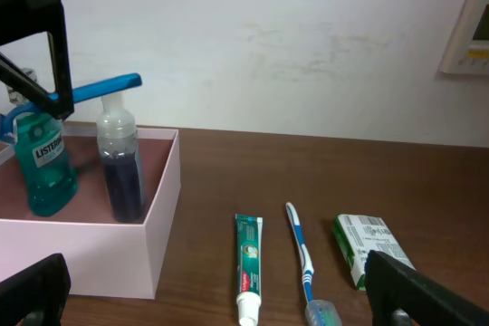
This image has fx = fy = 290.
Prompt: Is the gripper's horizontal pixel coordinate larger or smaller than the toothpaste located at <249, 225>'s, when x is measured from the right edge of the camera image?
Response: larger

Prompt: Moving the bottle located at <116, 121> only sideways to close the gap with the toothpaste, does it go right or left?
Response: right

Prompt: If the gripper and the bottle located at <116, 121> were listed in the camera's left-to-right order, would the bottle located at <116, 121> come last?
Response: no

